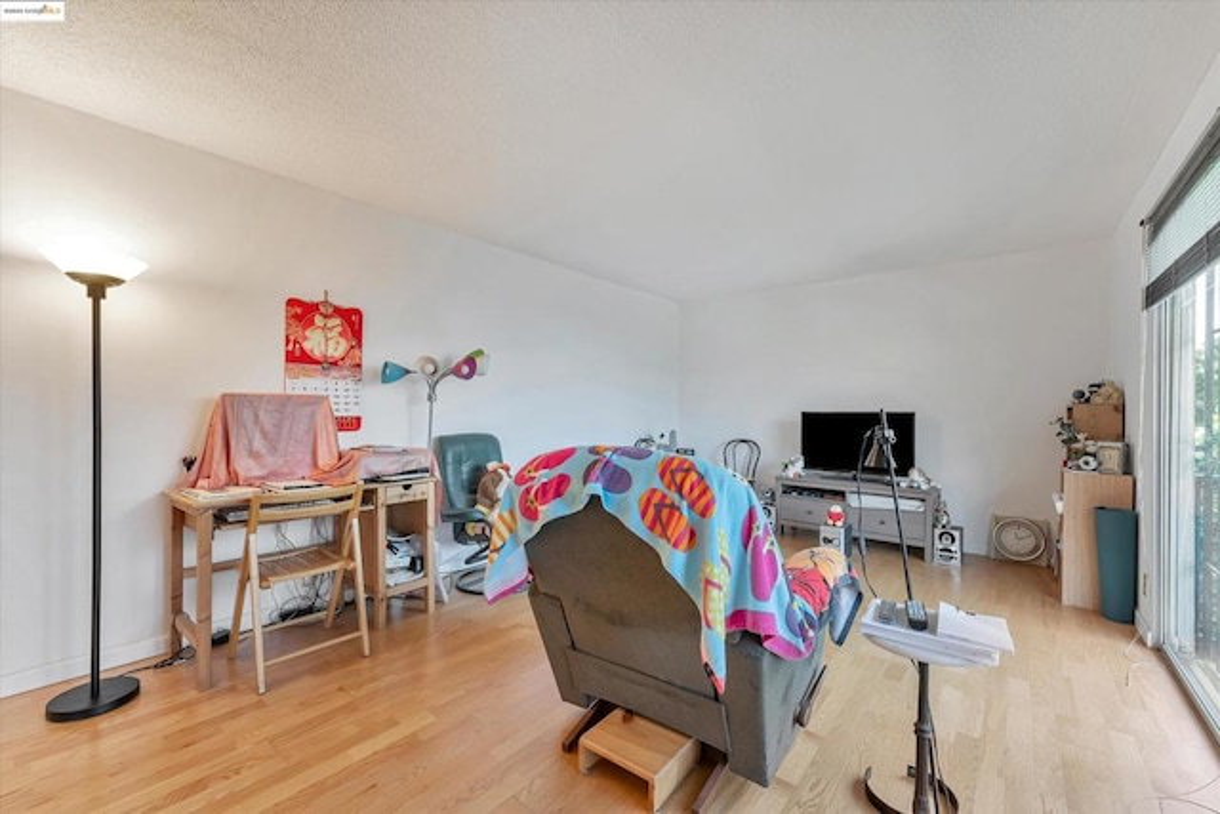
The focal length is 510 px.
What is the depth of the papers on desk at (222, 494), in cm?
233.8
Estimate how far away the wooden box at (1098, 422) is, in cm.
337.3
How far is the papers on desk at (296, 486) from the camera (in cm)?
253.7
